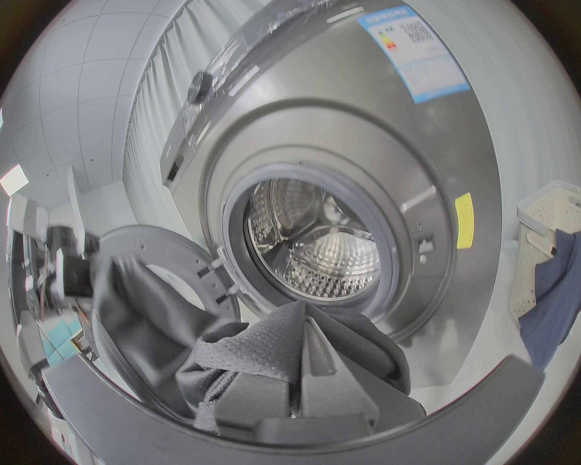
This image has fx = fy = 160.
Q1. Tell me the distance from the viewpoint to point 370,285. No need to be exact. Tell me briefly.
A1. Point 370,285 is at a depth of 277 mm.

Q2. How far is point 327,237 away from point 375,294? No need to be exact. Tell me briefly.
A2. The distance of point 327,237 from point 375,294 is about 348 mm.

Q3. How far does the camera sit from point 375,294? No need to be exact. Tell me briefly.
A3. The camera sees point 375,294 at a depth of 199 mm.

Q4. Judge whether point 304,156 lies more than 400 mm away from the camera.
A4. Nope.

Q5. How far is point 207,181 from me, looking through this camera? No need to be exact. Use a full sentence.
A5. As far as I can tell, point 207,181 is 278 mm from the camera.

